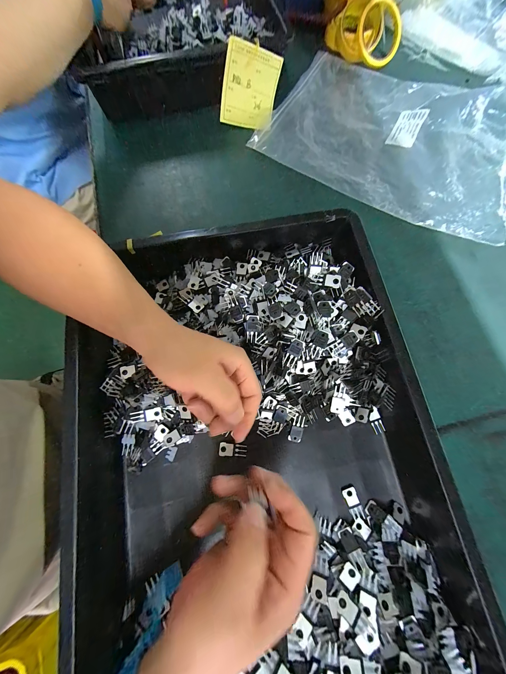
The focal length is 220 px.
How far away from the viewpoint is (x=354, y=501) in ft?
0.86

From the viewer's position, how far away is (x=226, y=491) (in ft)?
0.61

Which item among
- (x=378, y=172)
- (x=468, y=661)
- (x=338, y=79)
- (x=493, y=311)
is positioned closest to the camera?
(x=468, y=661)

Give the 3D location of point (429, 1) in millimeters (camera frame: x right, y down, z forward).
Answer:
(407, -777, 510)

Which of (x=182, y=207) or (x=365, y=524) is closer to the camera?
(x=365, y=524)

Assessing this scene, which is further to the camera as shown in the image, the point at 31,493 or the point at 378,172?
the point at 378,172

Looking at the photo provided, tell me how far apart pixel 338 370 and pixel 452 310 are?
221 millimetres

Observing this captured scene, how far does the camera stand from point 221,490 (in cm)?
18.7

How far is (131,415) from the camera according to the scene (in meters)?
0.27

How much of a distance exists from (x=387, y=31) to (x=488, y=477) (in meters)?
0.93

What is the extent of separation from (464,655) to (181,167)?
0.71m

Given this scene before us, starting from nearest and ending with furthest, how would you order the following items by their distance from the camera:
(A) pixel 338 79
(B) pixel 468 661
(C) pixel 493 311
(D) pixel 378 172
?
1. (B) pixel 468 661
2. (C) pixel 493 311
3. (D) pixel 378 172
4. (A) pixel 338 79

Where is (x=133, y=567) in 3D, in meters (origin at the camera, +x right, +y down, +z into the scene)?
(-0.135, 0.261, 0.249)

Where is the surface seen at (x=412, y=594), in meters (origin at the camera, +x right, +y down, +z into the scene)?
(0.159, 0.257, 0.220)

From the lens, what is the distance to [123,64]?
361 millimetres

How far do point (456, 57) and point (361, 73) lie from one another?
21.3cm

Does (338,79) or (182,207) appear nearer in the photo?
(182,207)

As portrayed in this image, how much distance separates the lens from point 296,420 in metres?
0.28

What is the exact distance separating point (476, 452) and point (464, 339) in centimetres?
15.3

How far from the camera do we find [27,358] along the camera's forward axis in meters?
0.42

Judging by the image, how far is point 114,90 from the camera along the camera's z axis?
0.39 m

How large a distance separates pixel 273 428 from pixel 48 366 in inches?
18.61

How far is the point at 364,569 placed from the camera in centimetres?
22.7
